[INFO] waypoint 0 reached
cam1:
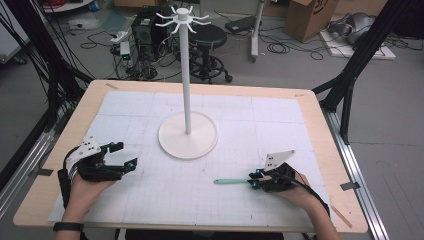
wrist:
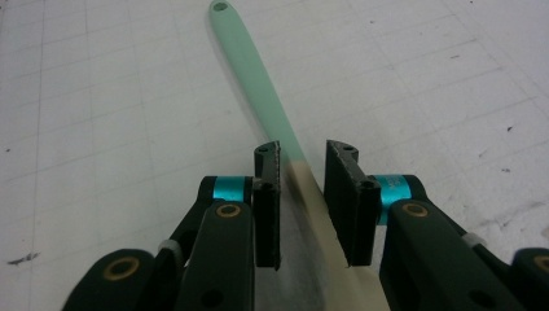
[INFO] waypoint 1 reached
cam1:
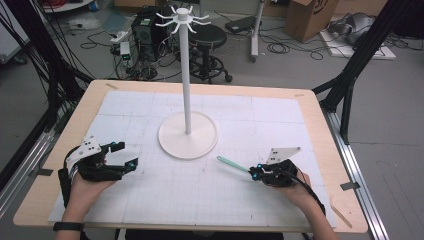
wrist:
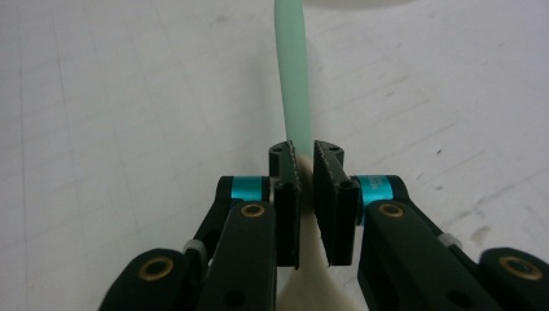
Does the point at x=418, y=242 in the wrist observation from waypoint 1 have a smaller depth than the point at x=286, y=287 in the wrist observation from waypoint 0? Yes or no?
Yes.
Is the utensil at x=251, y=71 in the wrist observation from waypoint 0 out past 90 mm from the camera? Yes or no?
Yes.
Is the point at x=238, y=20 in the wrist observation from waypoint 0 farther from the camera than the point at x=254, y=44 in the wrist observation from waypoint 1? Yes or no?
No.
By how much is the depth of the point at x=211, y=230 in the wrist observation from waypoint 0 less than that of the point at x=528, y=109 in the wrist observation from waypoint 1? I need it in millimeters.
94 mm.
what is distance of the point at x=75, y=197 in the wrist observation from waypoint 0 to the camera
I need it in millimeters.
114 mm.
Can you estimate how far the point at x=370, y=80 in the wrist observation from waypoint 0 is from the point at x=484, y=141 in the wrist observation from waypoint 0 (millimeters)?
54 mm.
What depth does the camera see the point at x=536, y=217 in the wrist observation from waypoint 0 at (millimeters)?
103 mm.
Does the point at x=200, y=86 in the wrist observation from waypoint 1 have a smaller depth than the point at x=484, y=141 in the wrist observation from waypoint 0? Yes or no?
No.
